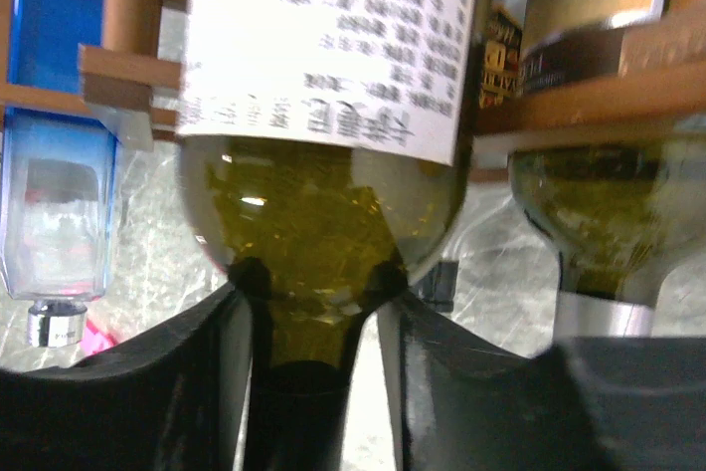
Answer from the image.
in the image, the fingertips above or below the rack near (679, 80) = below
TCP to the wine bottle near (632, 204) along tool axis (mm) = 7
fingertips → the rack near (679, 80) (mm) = 109
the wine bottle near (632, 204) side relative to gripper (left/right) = right
